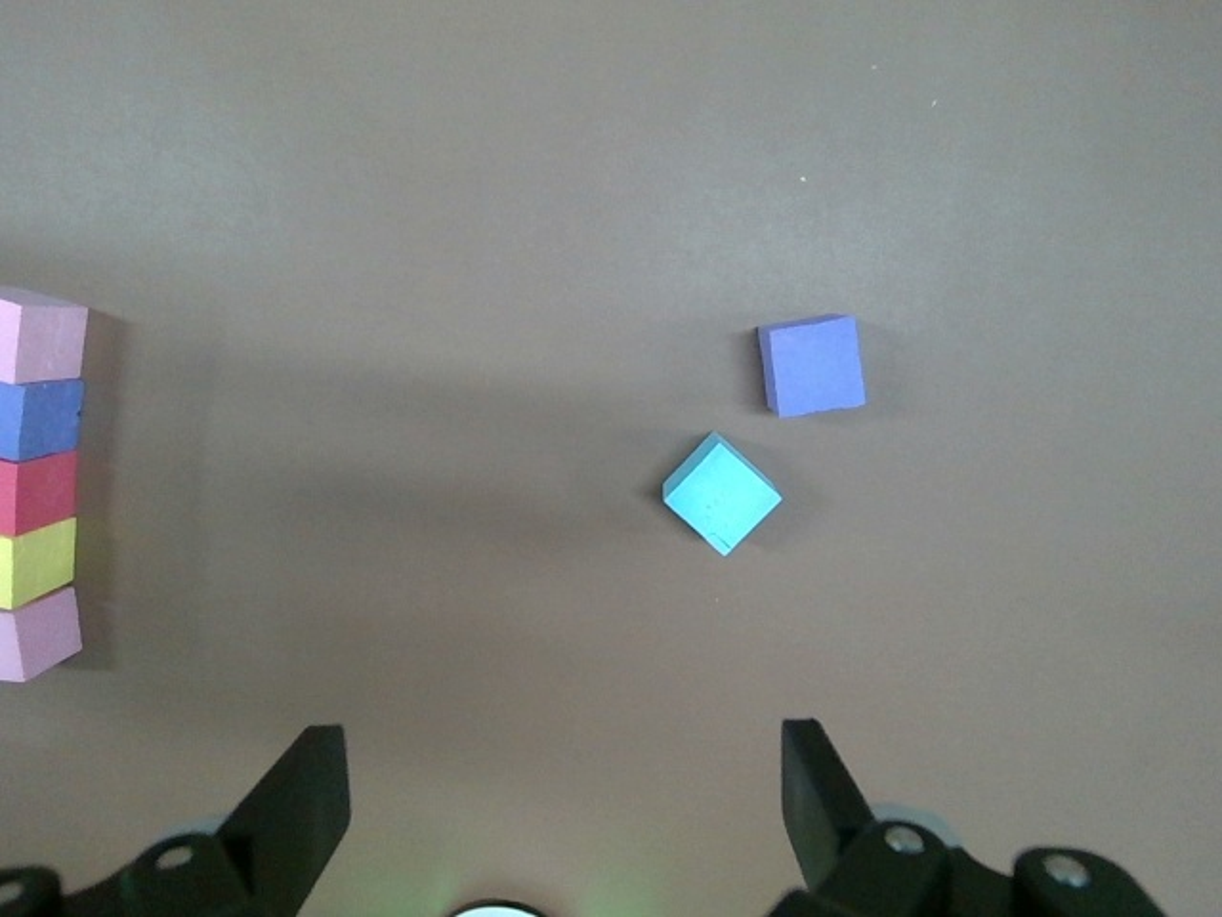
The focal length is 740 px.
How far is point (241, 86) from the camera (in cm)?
54.4
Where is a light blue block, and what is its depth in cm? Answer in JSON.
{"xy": [722, 493], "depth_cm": 52.4}
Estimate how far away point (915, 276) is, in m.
0.54
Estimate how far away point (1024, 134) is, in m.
0.52
